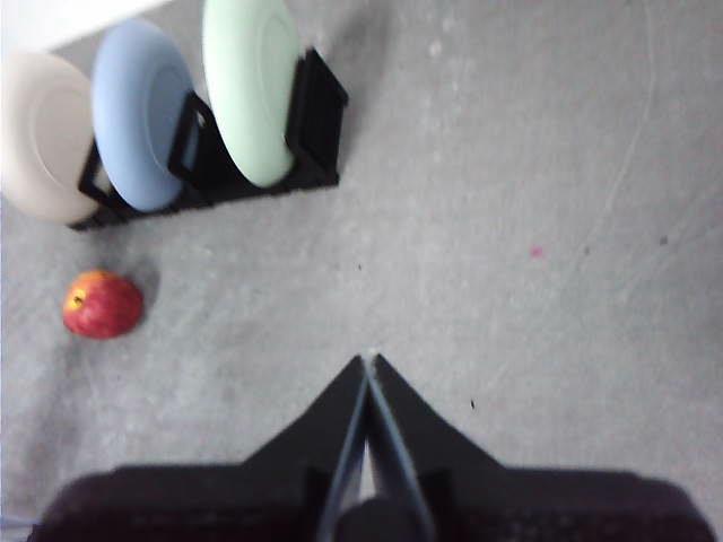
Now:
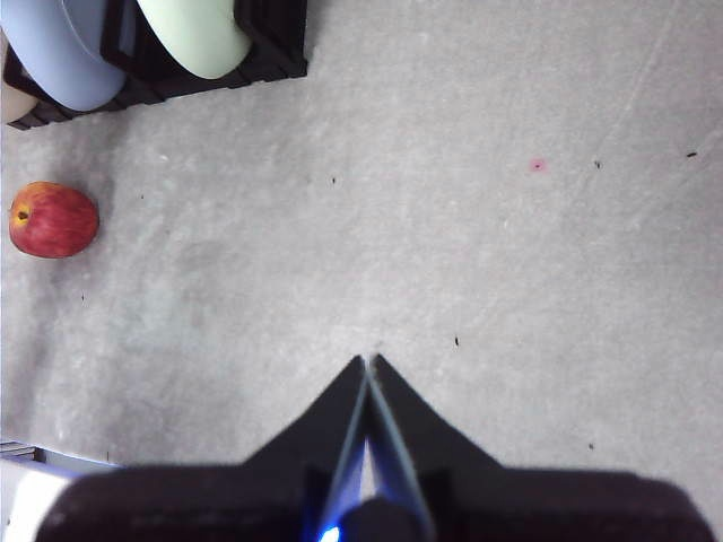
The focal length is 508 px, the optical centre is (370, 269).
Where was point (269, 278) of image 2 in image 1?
[299, 353]
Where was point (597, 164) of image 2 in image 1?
[586, 250]
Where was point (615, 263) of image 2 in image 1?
[608, 331]
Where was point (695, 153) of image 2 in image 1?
[666, 240]
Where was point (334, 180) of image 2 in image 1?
[360, 267]
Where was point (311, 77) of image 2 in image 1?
[342, 187]
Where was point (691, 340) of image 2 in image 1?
[682, 395]
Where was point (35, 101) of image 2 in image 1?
[97, 205]
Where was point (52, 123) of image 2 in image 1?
[108, 226]
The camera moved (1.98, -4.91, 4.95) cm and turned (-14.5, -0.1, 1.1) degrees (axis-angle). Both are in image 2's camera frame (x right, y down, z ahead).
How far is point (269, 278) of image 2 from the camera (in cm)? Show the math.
Match in image 1: (299, 353)
Lens distortion: small
With the camera's turn undone = (299, 353) rotated by (14.5, 0.1, -1.1) degrees = (301, 225)
Shift in y = 225 - 278 = -53 px
Pixels from centre = 225 - 269 = -44 px
Depth = (focal length * move down - pixels from centre * move ahead) / shift = (508 * (-4.91) - (-44) * 4.95) / (-53) = (-2494.28 - (-217.8)) / (-53) = -2276.48 / (-53) = 43.0 cm
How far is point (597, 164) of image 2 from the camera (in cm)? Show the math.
Match in image 1: (586, 250)
Lens distortion: small
With the camera's turn undone = (586, 250) rotated by (14.5, 0.1, -1.1) degrees = (595, 113)
Shift in y = 113 - 164 = -51 px
Pixels from centre = 113 - 269 = -156 px
Depth = (focal length * move down - pixels from centre * move ahead) / shift = (508 * (-4.91) - (-156) * 4.95) / (-51) = (-2494.28 - (-772.2)) / (-51) = -1722.08 / (-51) = 33.8 cm
